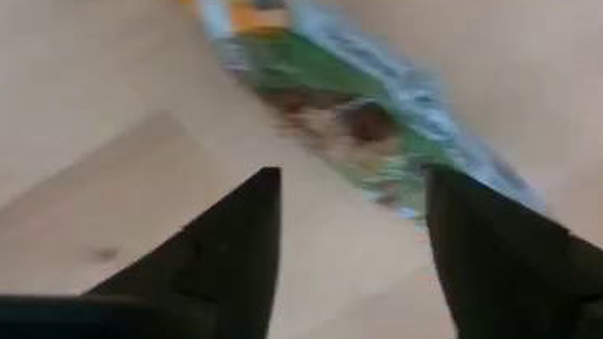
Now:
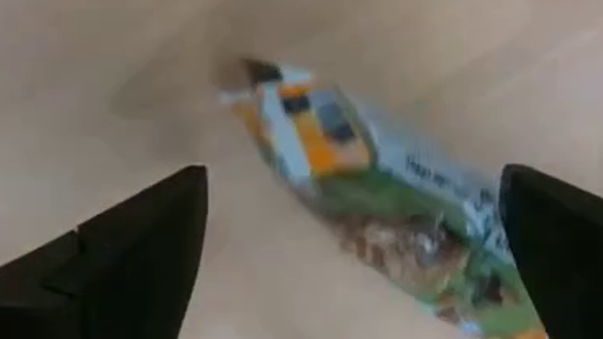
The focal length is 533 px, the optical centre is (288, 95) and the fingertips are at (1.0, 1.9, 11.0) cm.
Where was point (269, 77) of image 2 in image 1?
out of view
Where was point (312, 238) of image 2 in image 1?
[252, 118]
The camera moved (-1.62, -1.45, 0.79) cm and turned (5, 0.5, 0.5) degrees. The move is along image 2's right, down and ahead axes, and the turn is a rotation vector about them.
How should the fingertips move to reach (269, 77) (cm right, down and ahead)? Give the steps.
Match in image 1: out of view, so can't triangulate
Depth by eye ≈ 11.7 cm
Right of the camera = (x - centre x) × depth / focal length = (269 - 288) × 11.7 / 533 = -0.4 cm
Down from the camera = (y - centre y) × depth / focal length = (77 - 95) × 11.7 / 533 = -0.4 cm
Offset = (right, down, depth) - fingertips = (-0.4, -0.4, 11.7) - (1.0, 1.9, 11.0) = (-1.4, -2.3, 0.7) cm
Between the fingers? no
